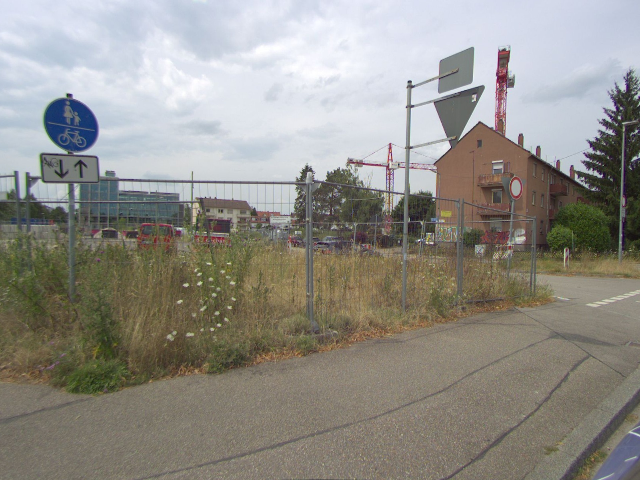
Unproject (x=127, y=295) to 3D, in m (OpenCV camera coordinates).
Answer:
(-2.26, 0.62, 4.68)

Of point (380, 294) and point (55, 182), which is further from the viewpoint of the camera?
point (380, 294)

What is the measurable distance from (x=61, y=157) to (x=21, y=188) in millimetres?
756

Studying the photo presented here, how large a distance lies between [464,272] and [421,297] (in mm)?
1098

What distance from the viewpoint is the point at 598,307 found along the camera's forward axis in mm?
8836

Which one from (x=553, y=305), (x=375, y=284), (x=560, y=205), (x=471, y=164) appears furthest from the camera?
(x=560, y=205)

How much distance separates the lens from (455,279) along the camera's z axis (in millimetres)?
7541

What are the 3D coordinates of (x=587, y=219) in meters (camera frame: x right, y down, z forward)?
(25.37, -1.83, 37.48)

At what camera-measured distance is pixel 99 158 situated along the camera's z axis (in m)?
4.94

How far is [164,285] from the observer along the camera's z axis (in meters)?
4.91

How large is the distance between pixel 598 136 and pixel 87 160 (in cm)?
5153

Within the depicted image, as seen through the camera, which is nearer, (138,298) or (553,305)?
(138,298)

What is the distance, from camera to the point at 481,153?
133 ft

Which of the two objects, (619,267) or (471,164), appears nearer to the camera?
(619,267)

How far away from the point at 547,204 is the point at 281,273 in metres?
43.4

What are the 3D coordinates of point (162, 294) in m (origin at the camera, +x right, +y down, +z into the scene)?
(-1.74, 0.58, 4.40)

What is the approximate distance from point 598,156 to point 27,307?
50.8m

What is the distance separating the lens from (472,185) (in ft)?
135

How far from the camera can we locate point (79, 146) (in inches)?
188

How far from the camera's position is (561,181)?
43776 millimetres

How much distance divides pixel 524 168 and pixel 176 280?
1572 inches

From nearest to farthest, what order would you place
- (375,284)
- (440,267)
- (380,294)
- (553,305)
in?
(380,294) → (440,267) → (375,284) → (553,305)

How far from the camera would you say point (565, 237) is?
114 feet
